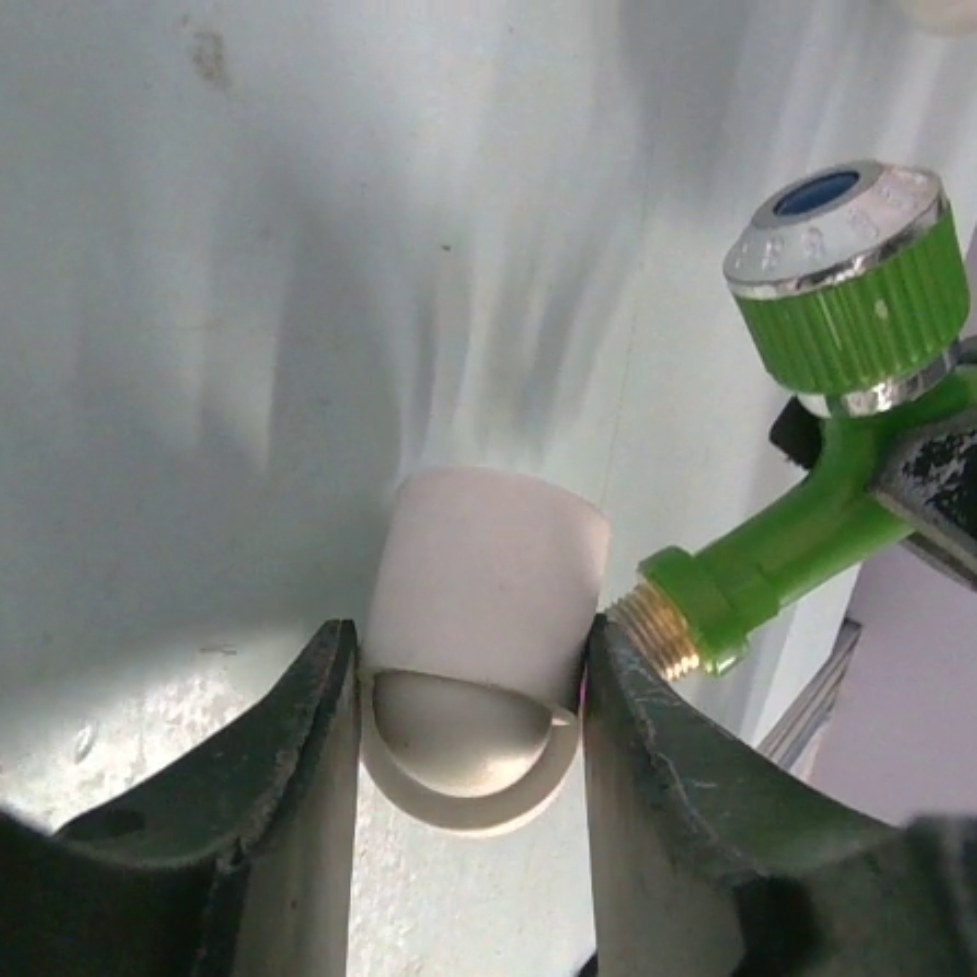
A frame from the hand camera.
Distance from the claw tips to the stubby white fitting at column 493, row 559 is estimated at 1.0 inches.
